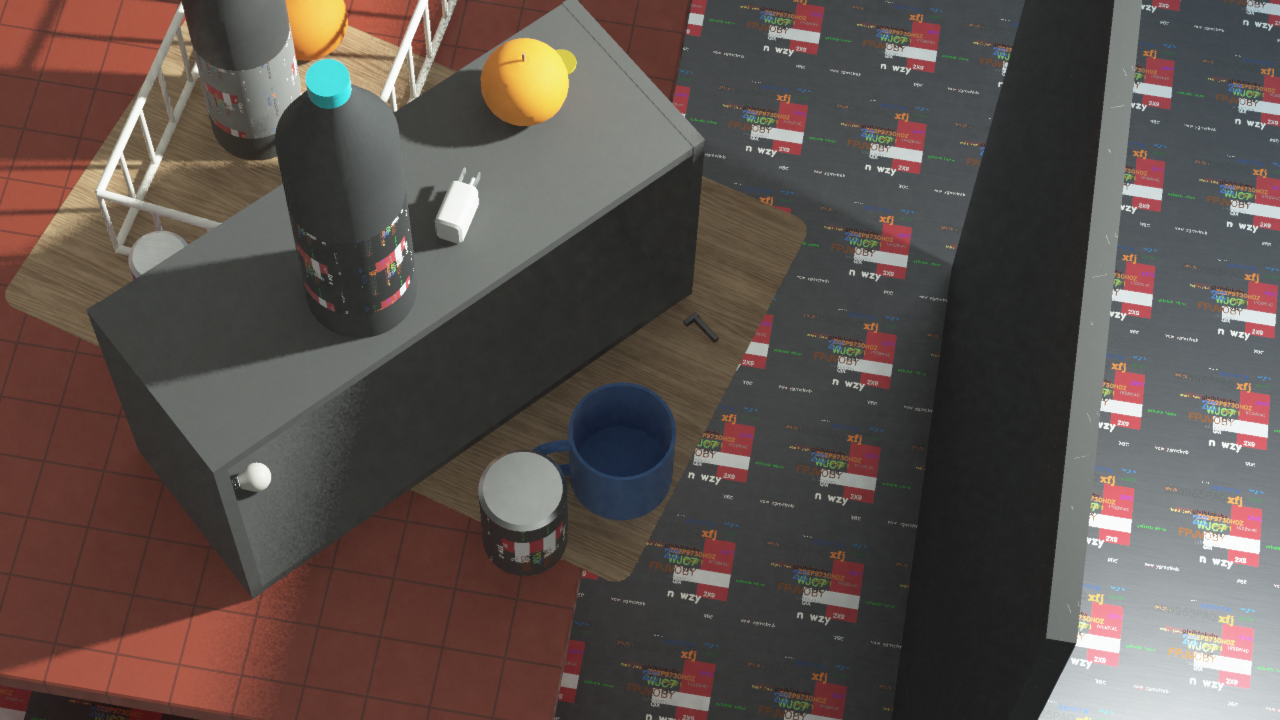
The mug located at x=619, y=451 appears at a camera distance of 2.3 metres.
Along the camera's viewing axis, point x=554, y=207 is 2.1 metres out.
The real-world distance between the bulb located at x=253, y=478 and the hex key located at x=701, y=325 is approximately 0.4 metres.
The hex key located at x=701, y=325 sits 2.4 metres from the camera.
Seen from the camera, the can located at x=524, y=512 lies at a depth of 2.2 metres.
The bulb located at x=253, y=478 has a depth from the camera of 2.2 metres.
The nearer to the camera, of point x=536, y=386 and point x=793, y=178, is point x=536, y=386.
